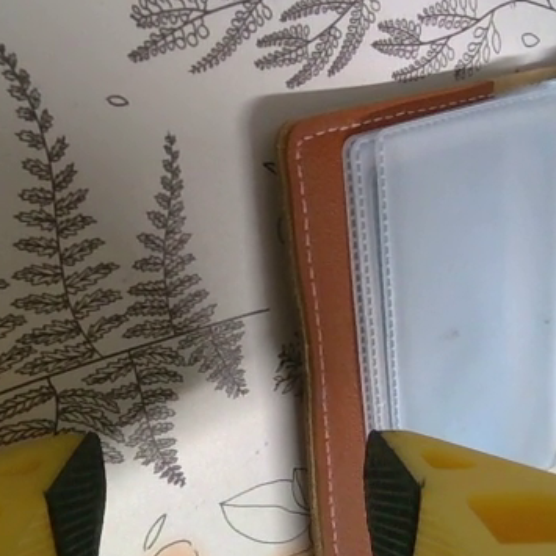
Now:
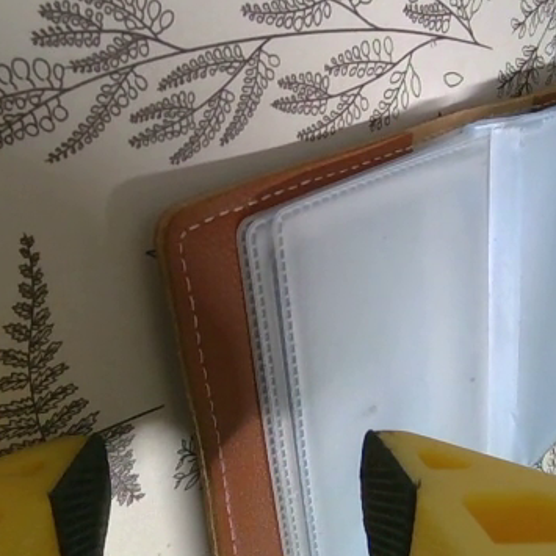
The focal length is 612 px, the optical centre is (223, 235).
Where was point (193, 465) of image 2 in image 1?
[290, 371]
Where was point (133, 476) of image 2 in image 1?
[241, 371]
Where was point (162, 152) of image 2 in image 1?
[280, 76]
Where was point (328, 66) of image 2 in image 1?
[420, 15]
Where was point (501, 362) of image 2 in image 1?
out of view
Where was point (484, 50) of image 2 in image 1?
out of view
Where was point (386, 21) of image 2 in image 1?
out of view
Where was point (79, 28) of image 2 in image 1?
out of view
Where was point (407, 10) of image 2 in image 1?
out of view
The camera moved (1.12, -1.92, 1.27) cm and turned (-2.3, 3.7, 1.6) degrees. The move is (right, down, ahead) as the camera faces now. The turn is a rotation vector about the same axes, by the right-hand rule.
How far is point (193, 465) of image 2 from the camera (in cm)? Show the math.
In image 1: (290, 371)
Lens distortion: small
Without the rotation = (290, 371) rotated by (2.3, -3.7, -1.6) degrees = (253, 343)
Disparity in y = 343 - 465 = -122 px
Pixels from centre = 343 - 235 = 108 px
Depth = (focal length * move down - pixels from centre * move ahead) / disparity = (612 * (-1.92) - 108 * 1.27) / (-122) = (-1175.04 - 137.16) / (-122) = -1312.2 / (-122) = 10.8 cm
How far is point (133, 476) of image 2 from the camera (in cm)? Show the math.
In image 1: (241, 371)
Lens distortion: small
Without the rotation = (241, 371) rotated by (2.3, -3.7, -1.6) degrees = (205, 345)
Disparity in y = 345 - 476 = -131 px
Pixels from centre = 345 - 235 = 110 px
Depth = (focal length * move down - pixels from centre * move ahead) / disparity = (612 * (-1.92) - 110 * 1.27) / (-131) = (-1175.04 - 139.7) / (-131) = -1314.74 / (-131) = 10.0 cm
